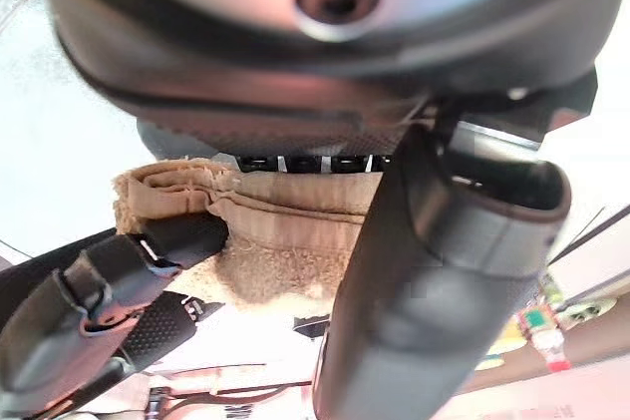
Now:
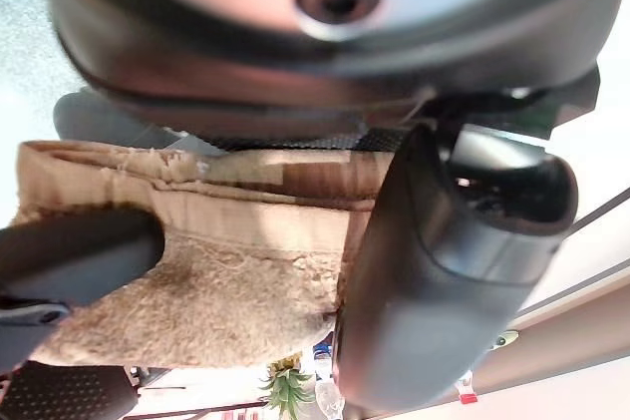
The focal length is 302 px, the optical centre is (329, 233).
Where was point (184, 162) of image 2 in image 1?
moved
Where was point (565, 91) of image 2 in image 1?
on the gripper
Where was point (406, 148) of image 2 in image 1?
on the gripper
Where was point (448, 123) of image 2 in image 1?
on the gripper
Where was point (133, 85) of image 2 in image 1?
on the gripper
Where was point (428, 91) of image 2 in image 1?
on the gripper
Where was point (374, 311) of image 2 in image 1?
on the gripper
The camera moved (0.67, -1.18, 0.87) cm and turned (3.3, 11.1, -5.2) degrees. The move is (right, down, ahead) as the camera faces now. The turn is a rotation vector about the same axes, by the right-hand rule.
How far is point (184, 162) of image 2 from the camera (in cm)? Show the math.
Same point in image 1: it moved, so can't triangulate
Depth by eye ≈ 8.3 cm
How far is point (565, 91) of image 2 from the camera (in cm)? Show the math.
Same point in image 1: it moves with the camera, so can't triangulate
Depth by eye ≈ 5.5 cm
